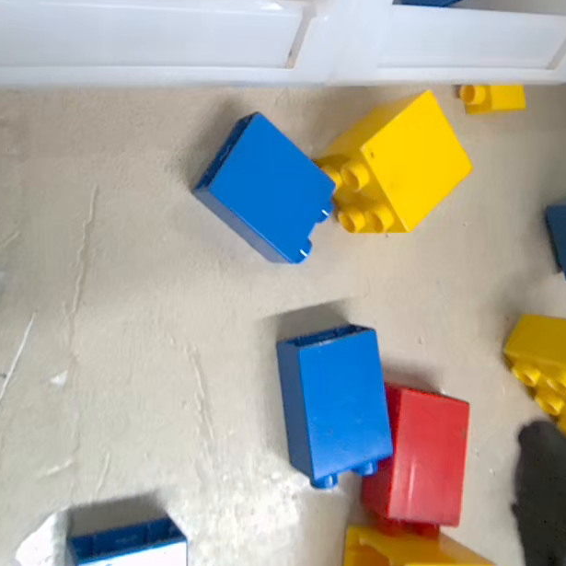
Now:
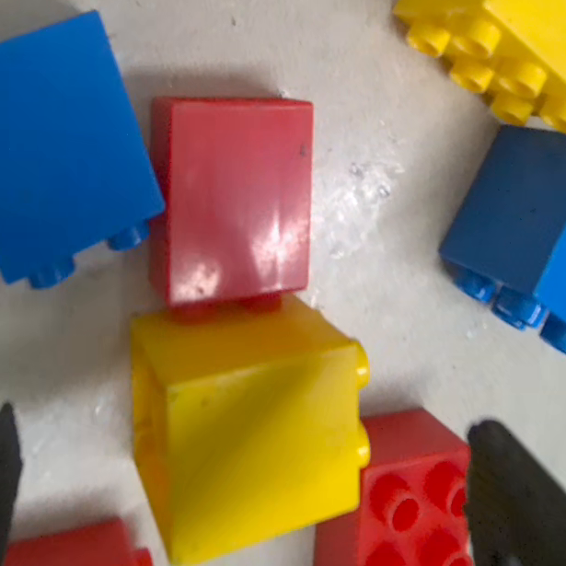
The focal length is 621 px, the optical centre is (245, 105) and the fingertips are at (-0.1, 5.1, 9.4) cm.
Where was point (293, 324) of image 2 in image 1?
[447, 549]
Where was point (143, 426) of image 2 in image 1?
out of view
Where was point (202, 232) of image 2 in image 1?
[408, 473]
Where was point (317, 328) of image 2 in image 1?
[465, 553]
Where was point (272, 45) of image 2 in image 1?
[439, 360]
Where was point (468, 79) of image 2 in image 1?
[547, 404]
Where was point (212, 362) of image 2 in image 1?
[417, 557]
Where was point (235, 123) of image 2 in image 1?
[431, 408]
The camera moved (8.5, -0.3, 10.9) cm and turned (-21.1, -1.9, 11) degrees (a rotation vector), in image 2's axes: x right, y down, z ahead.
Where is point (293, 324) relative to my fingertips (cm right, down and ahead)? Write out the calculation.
Same point in image 1: (447, 549)
Lens distortion: small
Corrected for the turn = (447, 549) rotated by (21.1, 1.9, -11) degrees = (487, 230)
Parallax in x = 487 - 293 = 194 px
Pixels from centre = 487 - 245 = 242 px
Depth = (focal length * move right - pixels from centre * move ahead) / parallax = (621 * 8.5 - 242 * 10.9) / 194 = (5278.5 - 2637.8) / 194 = 2640.7 / 194 = 13.6 cm
Right of the camera: about 1.0 cm
Down from the camera: about 4.5 cm
Offset = (right, down, depth) - fingertips = (1.0, 4.5, 13.6) - (-0.1, 5.1, 9.4) = (1.1, -0.6, 4.2) cm
Between the fingers? no
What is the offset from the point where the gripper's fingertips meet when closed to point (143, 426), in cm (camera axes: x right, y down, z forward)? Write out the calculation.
Same point in image 1: out of view, so can't triangulate
Depth: about 12.5 cm
Right of the camera: about -2.1 cm
Down from the camera: about 6.1 cm
Offset = (right, down, depth) - fingertips = (-2.1, 6.1, 12.5) - (-0.1, 5.1, 9.4) = (-2.0, 1.0, 3.1) cm
Between the fingers? no
